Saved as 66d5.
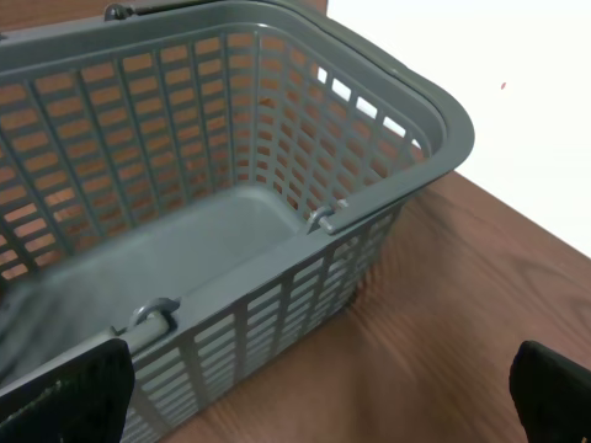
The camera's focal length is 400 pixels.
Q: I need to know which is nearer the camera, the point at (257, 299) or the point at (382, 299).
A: point at (257, 299)
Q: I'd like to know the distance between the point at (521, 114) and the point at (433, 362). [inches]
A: 14.8
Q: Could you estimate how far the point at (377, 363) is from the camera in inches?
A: 17.5
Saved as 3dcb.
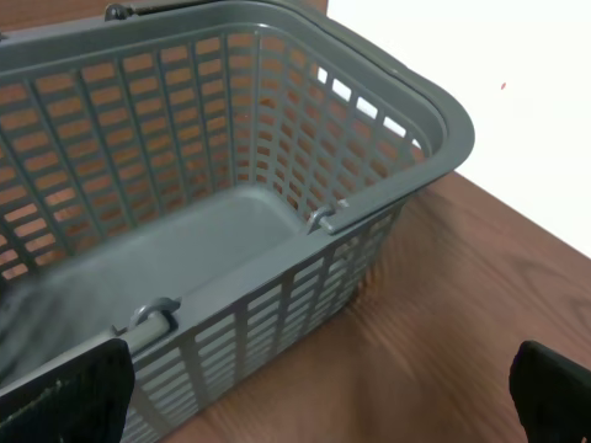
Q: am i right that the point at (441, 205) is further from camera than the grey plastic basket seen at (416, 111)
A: Yes.
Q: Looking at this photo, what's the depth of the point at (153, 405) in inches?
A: 10.9
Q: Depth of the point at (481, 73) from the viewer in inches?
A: 22.6
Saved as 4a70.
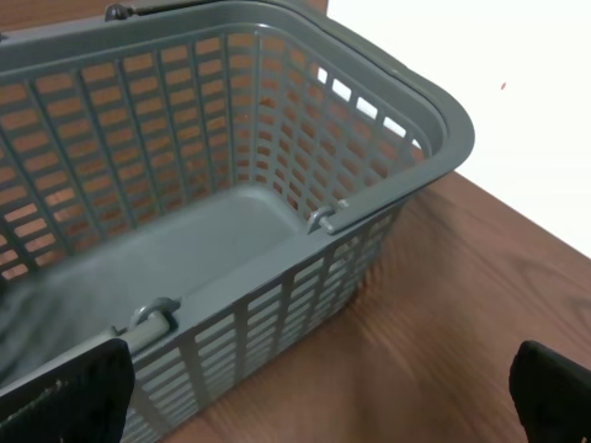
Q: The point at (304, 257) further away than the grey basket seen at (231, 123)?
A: No.
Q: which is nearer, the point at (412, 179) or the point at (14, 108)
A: point at (412, 179)
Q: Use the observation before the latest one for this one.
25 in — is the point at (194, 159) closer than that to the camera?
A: Yes.
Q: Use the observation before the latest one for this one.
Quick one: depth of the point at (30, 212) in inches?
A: 16.5
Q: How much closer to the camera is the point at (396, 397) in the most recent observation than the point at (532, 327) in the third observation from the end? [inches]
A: 2.6
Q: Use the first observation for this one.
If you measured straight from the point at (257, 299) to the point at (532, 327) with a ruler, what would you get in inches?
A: 16.4
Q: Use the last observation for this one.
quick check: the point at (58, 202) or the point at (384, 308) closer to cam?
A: point at (58, 202)
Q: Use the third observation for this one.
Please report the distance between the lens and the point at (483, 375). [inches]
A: 17.5
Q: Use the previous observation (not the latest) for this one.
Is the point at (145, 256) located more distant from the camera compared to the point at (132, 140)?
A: Yes.
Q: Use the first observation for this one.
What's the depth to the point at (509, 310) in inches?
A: 19.8
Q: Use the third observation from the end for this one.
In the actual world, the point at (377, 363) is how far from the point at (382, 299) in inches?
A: 3.3
